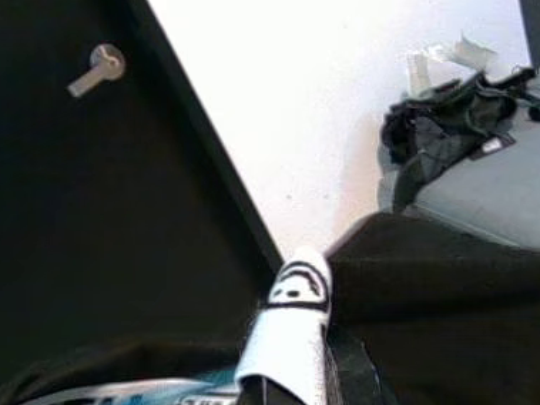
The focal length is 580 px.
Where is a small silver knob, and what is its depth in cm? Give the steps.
Location: (99, 66)
Edges: (88, 91), (117, 49)
Size in the image = √((117 - 88)² + (91 - 49)²) = 51 px
Physical size ≈ 9.6 cm
Depth = focal length · physical size / size in the image = 580 · 9.6 / 51 = 109.2 cm
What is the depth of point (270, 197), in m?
1.185
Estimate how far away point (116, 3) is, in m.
1.045
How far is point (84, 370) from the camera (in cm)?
14.8
